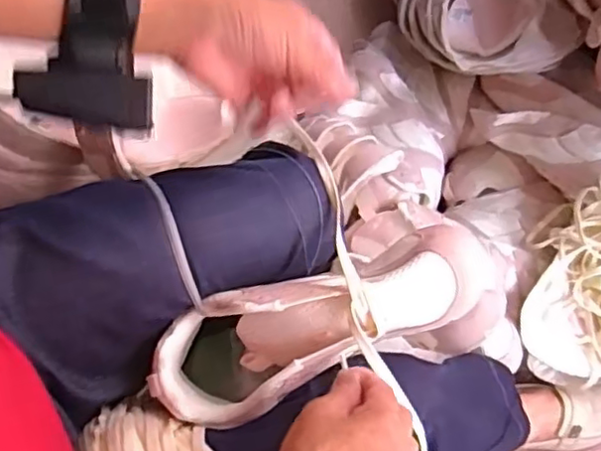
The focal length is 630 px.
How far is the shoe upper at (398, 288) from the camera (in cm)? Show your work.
Edge pixels: (151, 375), (504, 262)
Actual span ≈ 26.4 cm
Apparent span = √((504 − 151)² + (375 − 262)²) = 371 px
Depth = focal length × actual span ÷ apparent span = 630 × 26.4 ÷ 371 = 44.8 cm
